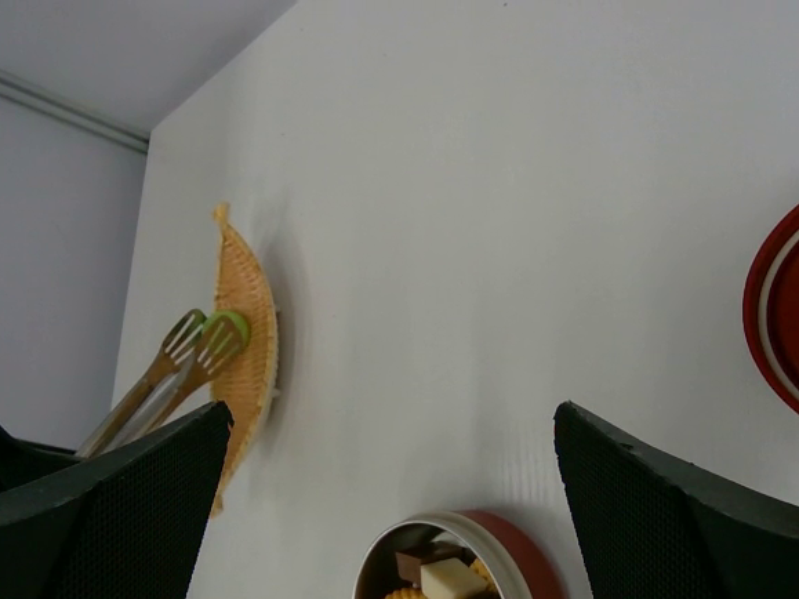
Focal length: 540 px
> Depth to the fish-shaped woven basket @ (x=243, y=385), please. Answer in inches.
20 inches
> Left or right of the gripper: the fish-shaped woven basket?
left
